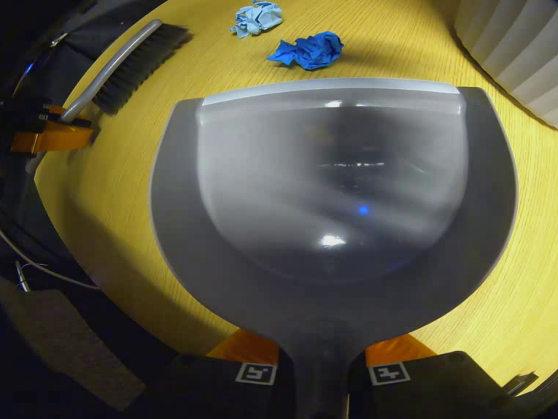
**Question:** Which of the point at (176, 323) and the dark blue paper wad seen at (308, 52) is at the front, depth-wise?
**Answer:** the dark blue paper wad seen at (308, 52)

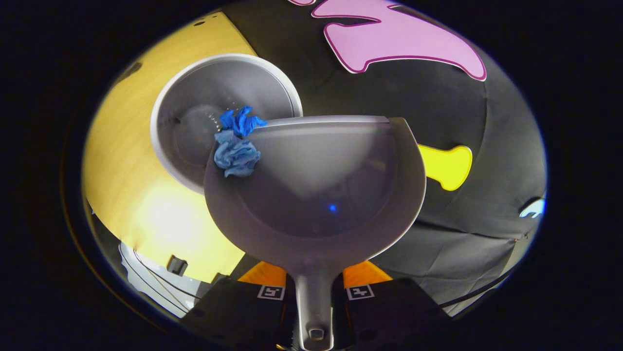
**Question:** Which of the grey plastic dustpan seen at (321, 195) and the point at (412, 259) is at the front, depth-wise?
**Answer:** the grey plastic dustpan seen at (321, 195)

